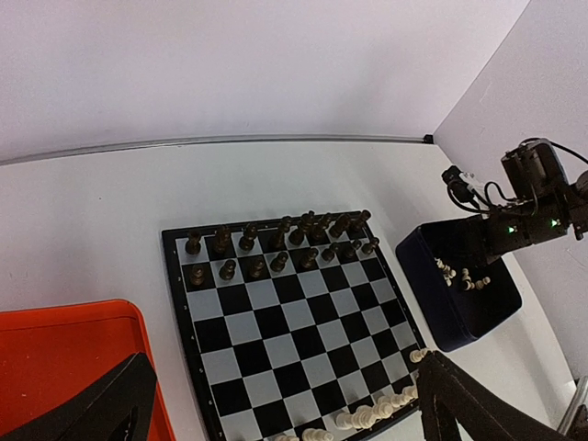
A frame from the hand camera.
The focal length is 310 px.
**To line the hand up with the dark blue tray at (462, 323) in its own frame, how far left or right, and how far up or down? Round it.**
Right: 0.23 metres; down: 0.18 metres

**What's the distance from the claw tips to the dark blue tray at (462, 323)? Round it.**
Around 0.35 metres

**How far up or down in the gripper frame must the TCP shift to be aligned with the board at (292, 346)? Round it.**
Down: 0.16 metres

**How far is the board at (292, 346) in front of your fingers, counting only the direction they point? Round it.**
Around 0.16 metres

